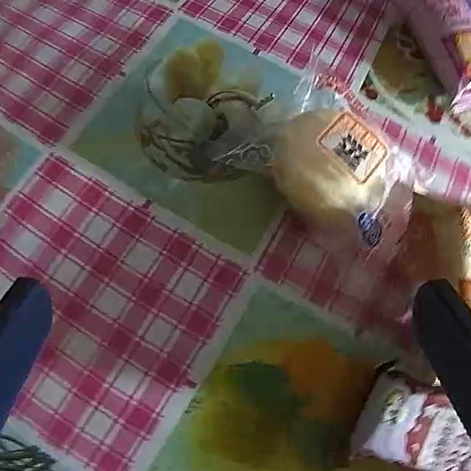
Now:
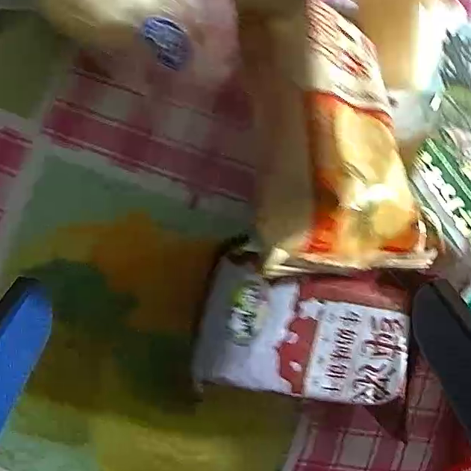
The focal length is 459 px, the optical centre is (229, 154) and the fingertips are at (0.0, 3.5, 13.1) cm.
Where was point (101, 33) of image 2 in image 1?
[324, 213]
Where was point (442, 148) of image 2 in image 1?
out of view
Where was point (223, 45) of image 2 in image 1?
[397, 231]
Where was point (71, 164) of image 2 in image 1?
[276, 295]
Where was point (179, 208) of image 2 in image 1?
[349, 337]
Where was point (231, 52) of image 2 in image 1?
[401, 236]
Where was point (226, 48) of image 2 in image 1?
[398, 233]
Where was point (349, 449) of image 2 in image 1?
out of view
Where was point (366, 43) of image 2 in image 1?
out of view
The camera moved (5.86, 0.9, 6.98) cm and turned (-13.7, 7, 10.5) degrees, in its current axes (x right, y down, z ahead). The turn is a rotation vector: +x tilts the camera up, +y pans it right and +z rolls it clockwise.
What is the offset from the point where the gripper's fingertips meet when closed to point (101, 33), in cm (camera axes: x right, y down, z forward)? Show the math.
Match in image 1: (324, 213)
Lens distortion: small
Corrected for the turn = (324, 213) rotated by (13.7, -7, -10.5) degrees = (266, 90)
Disparity in x = 266 - 101 = 165 px
Pixels from centre = 266 - 229 = 37 px
Depth = (focal length * move right - pixels from centre * move ahead) / disparity = (459 * 5.86 - 37 * 6.98) / 165 = (2689.74 - 258.26) / 165 = 2431.48 / 165 = 14.7 cm
Right of the camera: about -4.3 cm
Down from the camera: about -4.1 cm
Offset = (right, down, depth) - fingertips = (-4.3, -4.1, 14.7) - (0.0, 3.5, 13.1) = (-4.3, -7.6, 1.6) cm
If I closed now, would that point be between the fingertips? no
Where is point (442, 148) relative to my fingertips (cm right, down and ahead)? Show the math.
Match in image 1: out of view, so can't triangulate
Depth by eye: about 15.6 cm
Right of the camera: about 7.8 cm
Down from the camera: about -0.2 cm
Offset = (right, down, depth) - fingertips = (7.8, -0.2, 15.6) - (0.0, 3.5, 13.1) = (7.8, -3.7, 2.5) cm
If I closed now, would that point be between the fingertips? no
